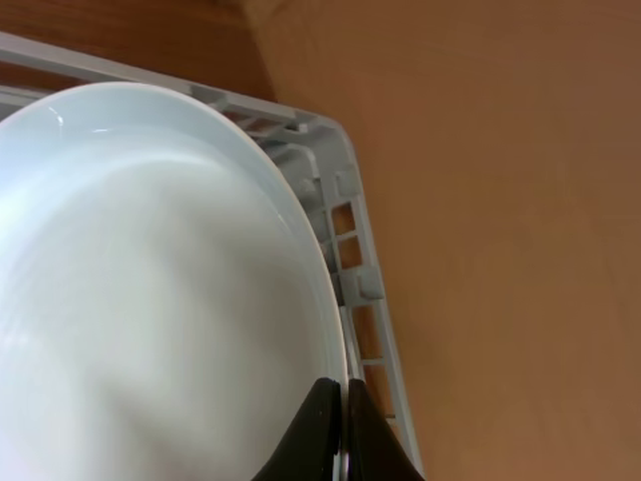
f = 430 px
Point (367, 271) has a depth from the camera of 15.4 in.
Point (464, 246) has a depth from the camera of 15.1 in.
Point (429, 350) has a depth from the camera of 16.8 in.
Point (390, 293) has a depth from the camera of 17.3 in.
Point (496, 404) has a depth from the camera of 15.7 in.
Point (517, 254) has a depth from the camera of 14.1 in.
